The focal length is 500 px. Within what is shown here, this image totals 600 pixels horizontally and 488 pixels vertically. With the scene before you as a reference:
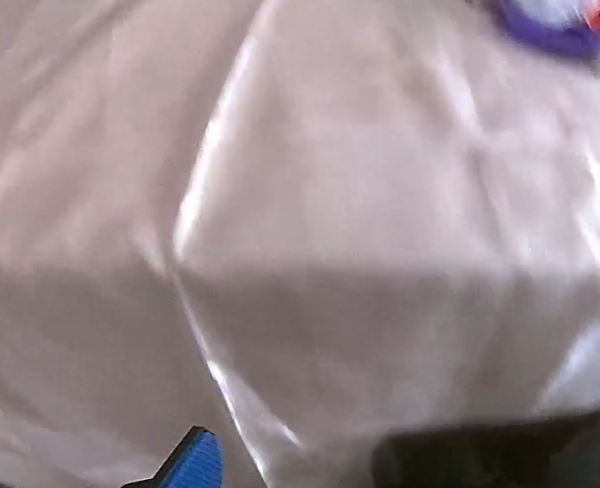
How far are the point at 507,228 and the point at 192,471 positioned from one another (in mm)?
136

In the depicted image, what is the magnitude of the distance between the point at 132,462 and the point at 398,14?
1.070ft

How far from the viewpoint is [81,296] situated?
0.587 feet

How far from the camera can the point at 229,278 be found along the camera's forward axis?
0.565ft

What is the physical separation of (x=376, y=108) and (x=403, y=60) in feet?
0.158

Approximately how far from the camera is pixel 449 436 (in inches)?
10.84

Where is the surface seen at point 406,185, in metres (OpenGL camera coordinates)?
(0.040, 0.022, -0.186)

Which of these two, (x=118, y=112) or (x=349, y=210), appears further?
(x=118, y=112)

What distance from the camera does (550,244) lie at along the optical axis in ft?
0.548

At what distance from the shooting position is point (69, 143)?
213 millimetres

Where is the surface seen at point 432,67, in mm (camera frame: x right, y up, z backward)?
(64, 92, -240)

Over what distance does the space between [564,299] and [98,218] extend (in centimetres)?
18.2

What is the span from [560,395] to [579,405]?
0.107 ft

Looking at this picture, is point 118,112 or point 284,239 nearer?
point 284,239

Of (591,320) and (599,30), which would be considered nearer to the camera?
(591,320)

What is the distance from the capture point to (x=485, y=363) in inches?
8.24

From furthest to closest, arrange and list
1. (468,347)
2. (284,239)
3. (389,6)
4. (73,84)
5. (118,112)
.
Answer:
(389,6) → (73,84) → (118,112) → (468,347) → (284,239)

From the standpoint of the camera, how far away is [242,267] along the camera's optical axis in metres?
0.172

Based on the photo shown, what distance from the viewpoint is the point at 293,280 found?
17.2 centimetres

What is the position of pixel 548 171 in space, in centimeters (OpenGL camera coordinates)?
(10.3, 3.3, -19.1)

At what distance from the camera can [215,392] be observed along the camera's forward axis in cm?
22.1

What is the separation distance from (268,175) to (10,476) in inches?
13.15

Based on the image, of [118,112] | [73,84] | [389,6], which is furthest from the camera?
[389,6]
